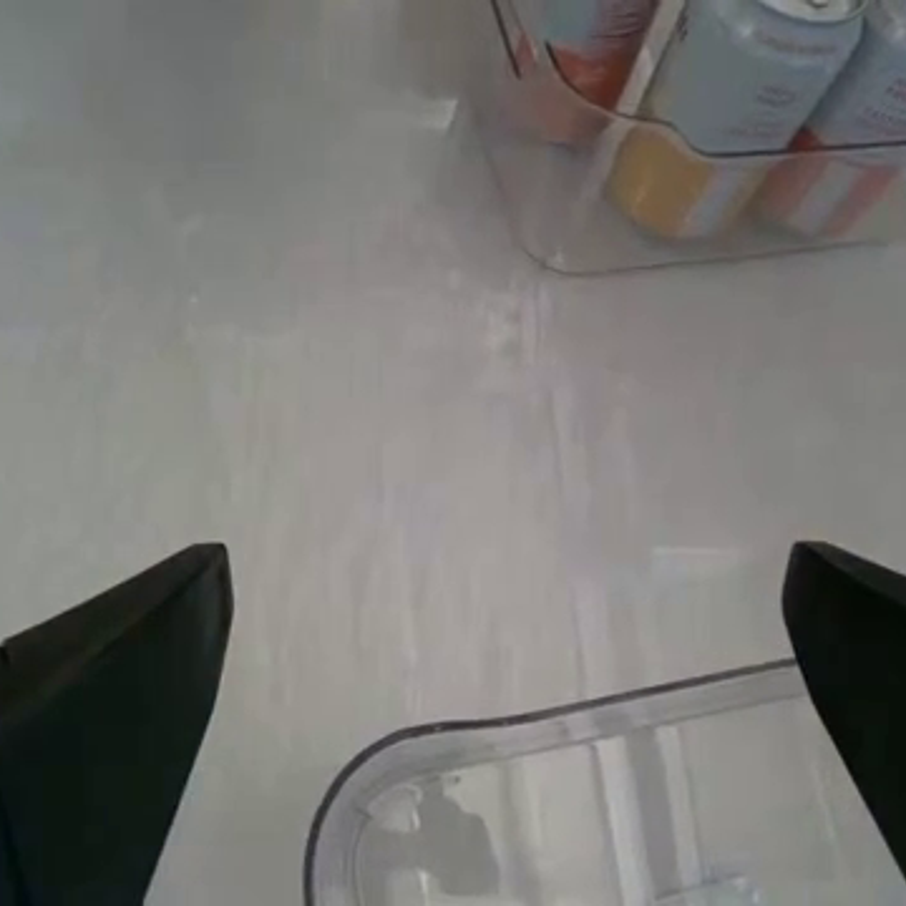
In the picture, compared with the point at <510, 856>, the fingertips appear higher.
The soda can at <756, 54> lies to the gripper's right.
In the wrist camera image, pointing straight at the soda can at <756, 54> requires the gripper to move up.
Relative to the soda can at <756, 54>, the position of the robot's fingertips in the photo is lower.
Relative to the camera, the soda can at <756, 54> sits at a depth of 301 millimeters.
